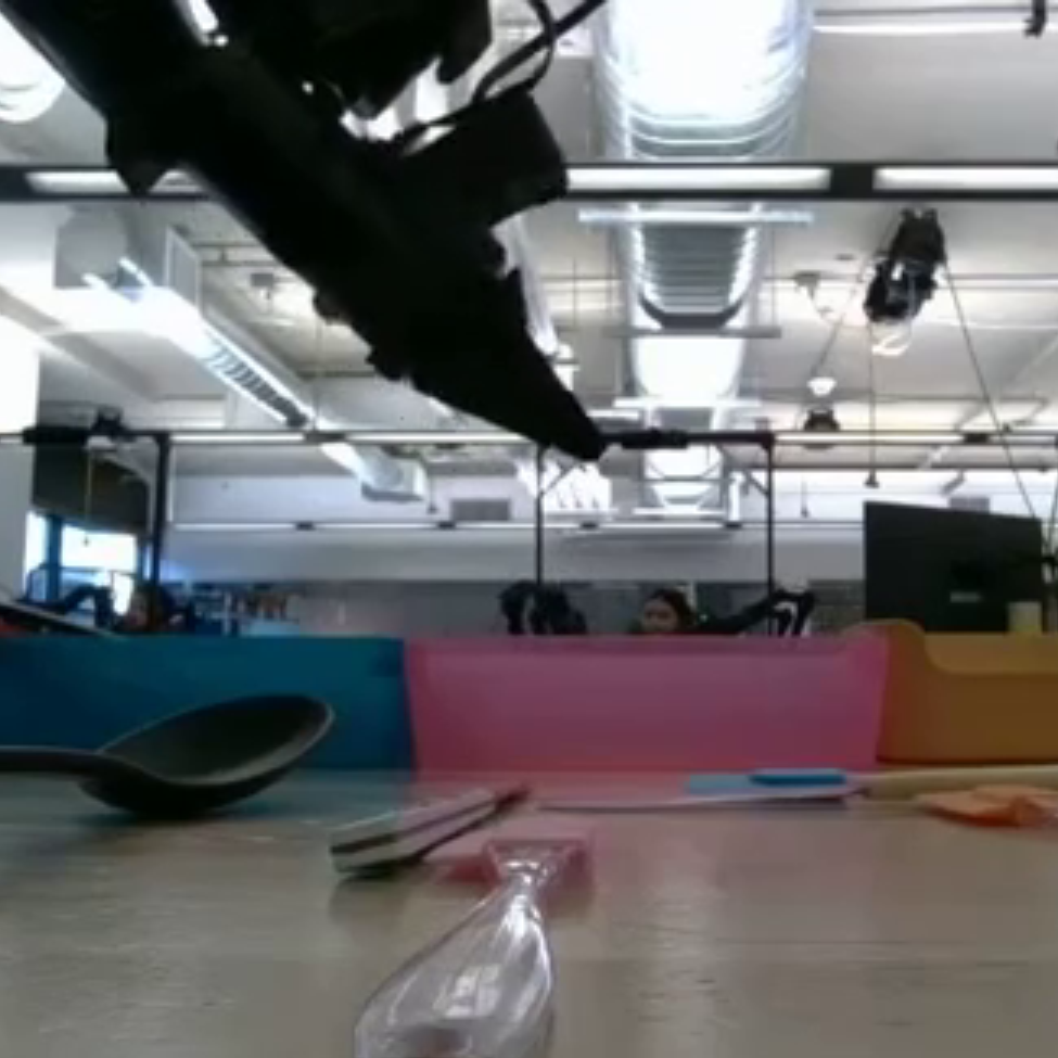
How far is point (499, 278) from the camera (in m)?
0.381
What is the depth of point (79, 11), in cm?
38.5
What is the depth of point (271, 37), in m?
0.416
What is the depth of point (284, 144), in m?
0.392
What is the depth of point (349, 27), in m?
0.399
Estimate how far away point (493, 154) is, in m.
0.404
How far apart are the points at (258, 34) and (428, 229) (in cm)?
14.3
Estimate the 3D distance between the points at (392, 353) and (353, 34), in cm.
14.6
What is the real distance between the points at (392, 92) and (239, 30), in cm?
5.8
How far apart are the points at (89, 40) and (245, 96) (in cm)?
6.0
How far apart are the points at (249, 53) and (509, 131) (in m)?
0.100
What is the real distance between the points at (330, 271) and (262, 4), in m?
0.113
